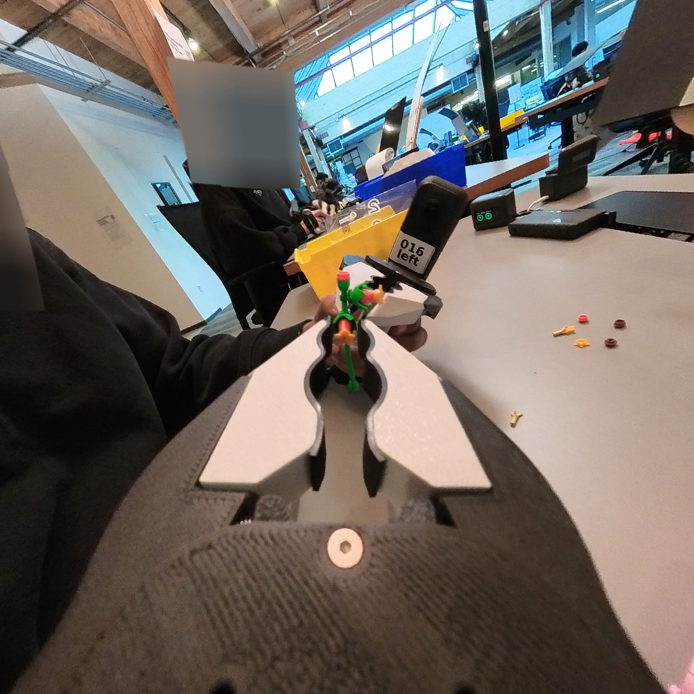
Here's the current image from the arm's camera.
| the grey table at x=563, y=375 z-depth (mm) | 232 |
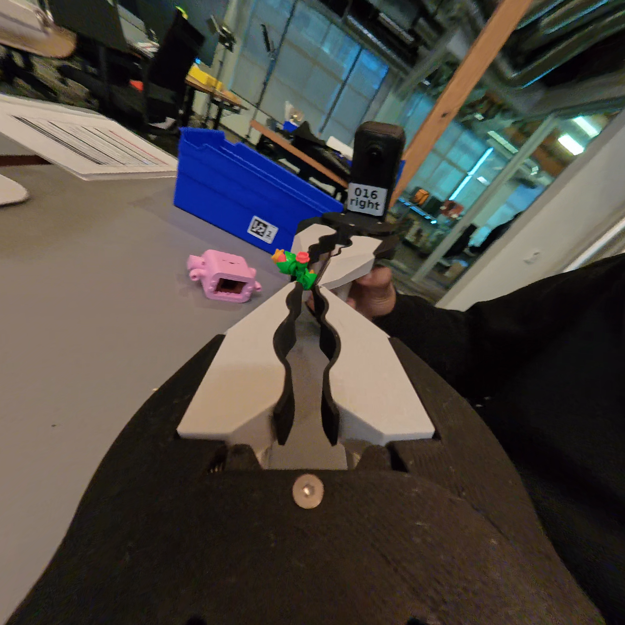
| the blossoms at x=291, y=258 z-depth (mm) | 151 |
